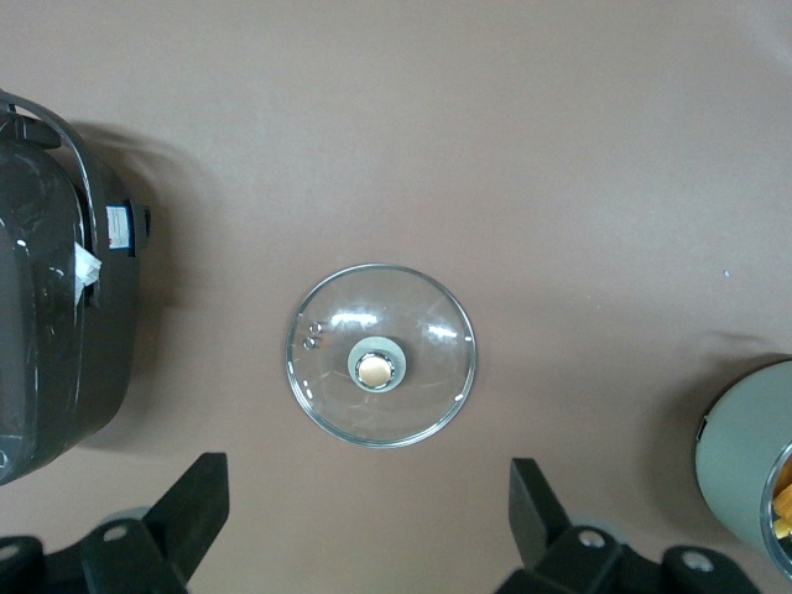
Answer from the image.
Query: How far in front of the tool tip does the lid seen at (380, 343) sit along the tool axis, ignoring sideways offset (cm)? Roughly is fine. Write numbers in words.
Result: Forty-two centimetres
